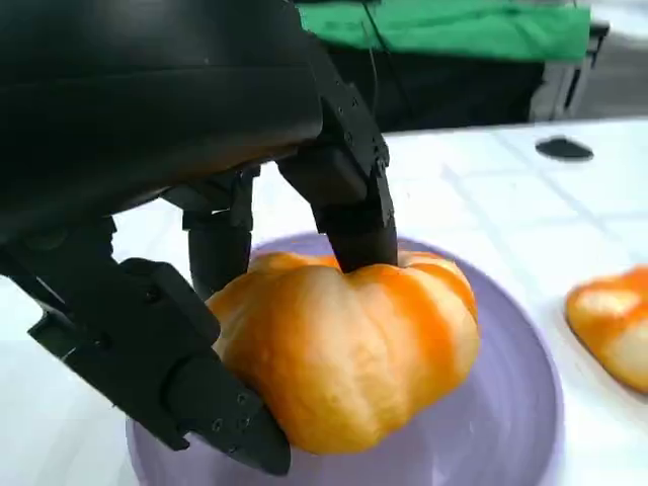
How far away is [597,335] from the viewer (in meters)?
0.206

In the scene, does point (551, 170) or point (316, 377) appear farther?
point (551, 170)

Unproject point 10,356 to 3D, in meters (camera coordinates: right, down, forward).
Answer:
(-0.184, 0.065, 0.228)

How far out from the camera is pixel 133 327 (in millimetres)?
79

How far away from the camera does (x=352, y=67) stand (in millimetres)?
606

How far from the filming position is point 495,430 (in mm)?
176

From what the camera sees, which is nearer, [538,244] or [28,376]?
[28,376]

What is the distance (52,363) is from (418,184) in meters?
0.318

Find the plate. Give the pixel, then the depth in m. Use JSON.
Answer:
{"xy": [506, 426], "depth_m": 0.176}

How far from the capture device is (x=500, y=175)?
395 mm

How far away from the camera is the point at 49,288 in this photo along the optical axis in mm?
68

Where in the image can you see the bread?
[344,349]

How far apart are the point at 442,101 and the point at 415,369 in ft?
2.029

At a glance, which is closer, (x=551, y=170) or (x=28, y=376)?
(x=28, y=376)

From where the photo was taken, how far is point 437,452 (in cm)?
17.3

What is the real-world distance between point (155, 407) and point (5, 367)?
0.673ft

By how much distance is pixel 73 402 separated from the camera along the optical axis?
203 millimetres

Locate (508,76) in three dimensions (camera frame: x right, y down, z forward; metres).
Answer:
(0.287, -0.270, 0.632)

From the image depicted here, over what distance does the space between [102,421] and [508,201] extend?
338mm
